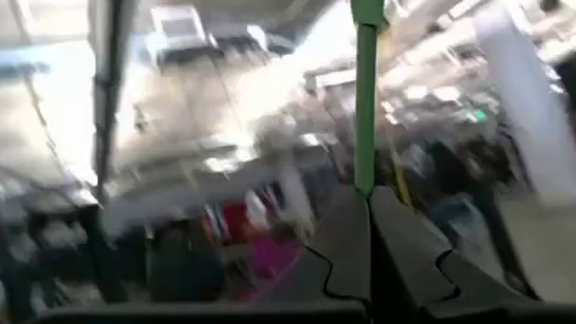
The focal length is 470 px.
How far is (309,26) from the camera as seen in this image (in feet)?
14.350

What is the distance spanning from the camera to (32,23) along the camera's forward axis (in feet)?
10.700

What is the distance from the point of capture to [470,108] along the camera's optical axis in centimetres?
446.6

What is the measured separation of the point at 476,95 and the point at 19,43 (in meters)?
3.969

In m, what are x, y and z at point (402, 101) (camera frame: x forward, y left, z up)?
(4.472, -1.142, 0.604)

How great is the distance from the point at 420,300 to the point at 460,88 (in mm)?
4790

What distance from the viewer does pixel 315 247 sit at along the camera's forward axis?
0.074 meters

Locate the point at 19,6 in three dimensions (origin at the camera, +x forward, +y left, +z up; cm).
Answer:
(306.4, 175.5, 102.4)

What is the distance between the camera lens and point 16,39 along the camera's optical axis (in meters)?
3.354

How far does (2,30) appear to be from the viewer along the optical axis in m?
3.243

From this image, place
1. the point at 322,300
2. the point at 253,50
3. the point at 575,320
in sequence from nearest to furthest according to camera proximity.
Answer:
the point at 575,320, the point at 322,300, the point at 253,50

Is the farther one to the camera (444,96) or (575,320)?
(444,96)

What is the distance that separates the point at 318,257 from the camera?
0.071m

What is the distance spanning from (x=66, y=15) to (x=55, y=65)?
38.3 centimetres

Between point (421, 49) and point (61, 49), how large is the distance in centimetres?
315.1

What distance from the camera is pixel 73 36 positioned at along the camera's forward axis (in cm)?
348.8

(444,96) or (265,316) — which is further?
(444,96)
